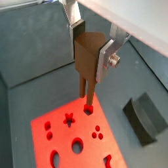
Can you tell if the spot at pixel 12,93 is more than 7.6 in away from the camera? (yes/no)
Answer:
Yes
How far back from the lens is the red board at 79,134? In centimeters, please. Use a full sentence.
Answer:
The distance between the lens and the red board at 79,134 is 31.9 cm.
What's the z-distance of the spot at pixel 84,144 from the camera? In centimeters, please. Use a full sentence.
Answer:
Measured from the camera, the spot at pixel 84,144 is 30.8 cm away.
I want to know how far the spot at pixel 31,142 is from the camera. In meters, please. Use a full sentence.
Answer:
The distance from the camera to the spot at pixel 31,142 is 0.347 m.
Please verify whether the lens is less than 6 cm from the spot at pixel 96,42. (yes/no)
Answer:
No
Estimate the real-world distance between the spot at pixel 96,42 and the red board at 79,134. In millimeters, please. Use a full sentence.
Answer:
The actual distance between the spot at pixel 96,42 and the red board at 79,134 is close to 246 mm.
